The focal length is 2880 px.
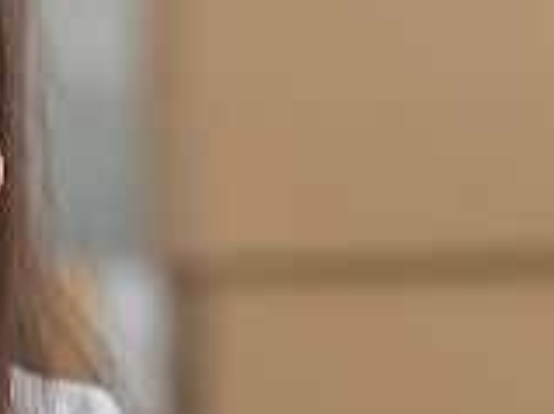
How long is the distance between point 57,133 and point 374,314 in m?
1.21

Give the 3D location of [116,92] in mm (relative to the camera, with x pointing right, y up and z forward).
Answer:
(-164, 117, 2915)

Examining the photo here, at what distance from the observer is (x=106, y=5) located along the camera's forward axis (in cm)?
290

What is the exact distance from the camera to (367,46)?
2112 mm

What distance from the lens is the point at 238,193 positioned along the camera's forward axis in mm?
2136

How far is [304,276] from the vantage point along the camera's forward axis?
7.07ft

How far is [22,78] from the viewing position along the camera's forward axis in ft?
2.80

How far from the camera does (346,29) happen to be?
6.93 feet

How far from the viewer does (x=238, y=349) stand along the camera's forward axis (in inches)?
85.1

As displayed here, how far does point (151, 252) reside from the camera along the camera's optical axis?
2.41m

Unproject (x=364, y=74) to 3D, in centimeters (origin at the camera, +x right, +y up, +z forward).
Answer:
(6, 10, 211)

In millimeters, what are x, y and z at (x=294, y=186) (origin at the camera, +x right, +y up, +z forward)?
(12, 16, 2129)

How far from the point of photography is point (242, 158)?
2.13 meters
